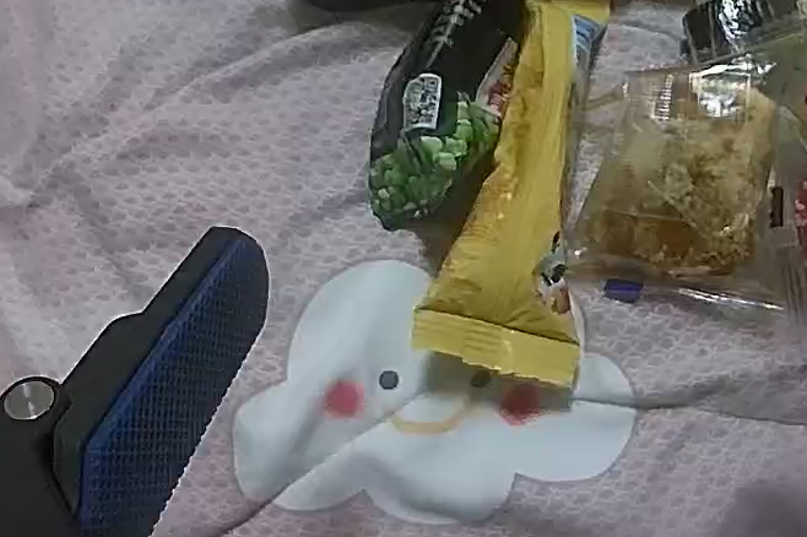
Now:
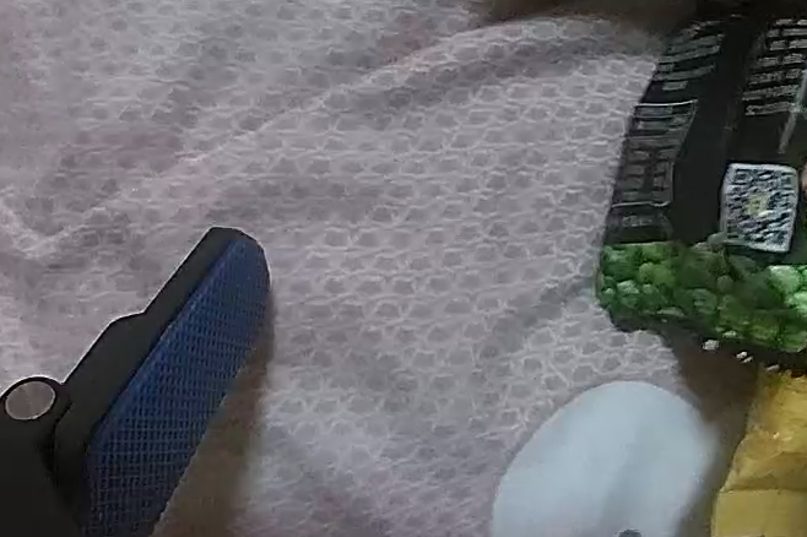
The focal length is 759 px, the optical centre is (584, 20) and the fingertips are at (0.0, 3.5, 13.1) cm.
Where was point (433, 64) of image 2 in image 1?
[256, 60]
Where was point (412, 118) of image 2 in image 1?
[245, 95]
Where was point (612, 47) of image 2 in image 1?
[379, 42]
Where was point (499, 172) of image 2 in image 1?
[296, 123]
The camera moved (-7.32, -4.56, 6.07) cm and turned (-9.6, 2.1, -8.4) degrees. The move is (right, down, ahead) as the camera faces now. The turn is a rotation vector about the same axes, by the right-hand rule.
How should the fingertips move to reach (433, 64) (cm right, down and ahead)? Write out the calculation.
In image 1: (256, 60)
Lens distortion: too large to triangulate
Estimated depth: about 14.1 cm
Right of the camera = (x - centre x) * depth / focal length = (433 - 584) * 14.1 / 759 = -2.8 cm
Down from the camera = (y - centre y) * depth / focal length = (64 - 20) * 14.1 / 759 = 0.8 cm
From the fingertips = (right, down, depth) - fingertips = (-2.8, 0.8, 14.1) - (0.0, 3.5, 13.1) = (-2.8, -2.7, 1.0) cm
Between the fingers? no
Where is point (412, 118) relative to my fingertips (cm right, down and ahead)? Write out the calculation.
In image 1: (245, 95)
Lens distortion: significant, but it mostly cancels in the depth
Without the rotation = (245, 95) rotated by (9.6, -2.1, 8.4) degrees = (212, -85)
Parallax in y = -85 - 118 = -203 px
Pixels from centre = -85 - 20 = -105 px
Depth = (focal length * move down - pixels from centre * move ahead) / parallax = (759 * (-4.56) - (-105) * 6.07) / (-203) = (-3461.04 - (-637.35)) / (-203) = -2823.69 / (-203) = 13.9 cm
Right of the camera = (x - centre x) * depth / focal length = (412 - 584) * 13.9 / 759 = -3.1 cm
Down from the camera = (y - centre y) * depth / focal length = (118 - 20) * 13.9 / 759 = 1.8 cm
From the fingertips = (right, down, depth) - fingertips = (-3.1, 1.8, 13.9) - (0.0, 3.5, 13.1) = (-3.1, -1.7, 0.8) cm
Between the fingers? maybe
